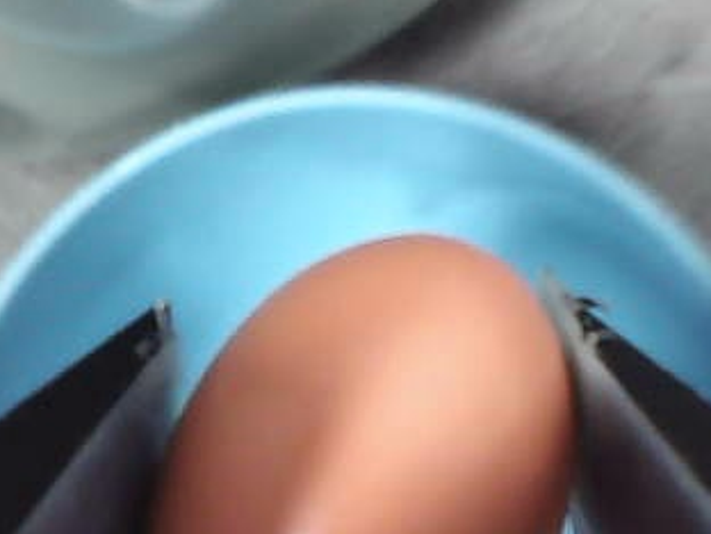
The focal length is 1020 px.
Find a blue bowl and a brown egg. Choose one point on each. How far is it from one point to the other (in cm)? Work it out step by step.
Blue bowl: at (201, 220), depth ≈ 16.9 cm
Brown egg: at (374, 441), depth ≈ 9.2 cm
Gap across the image ≈ 3.1 cm
Depth gap = 16.9 - 9.2 = 7.7 cm
Distance = √(gap across the image² + depth gap²) = √(3.1² + 7.7²) = 8.3 cm
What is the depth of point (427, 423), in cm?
9.4
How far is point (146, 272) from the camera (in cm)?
17.2
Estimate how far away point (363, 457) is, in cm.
9.1
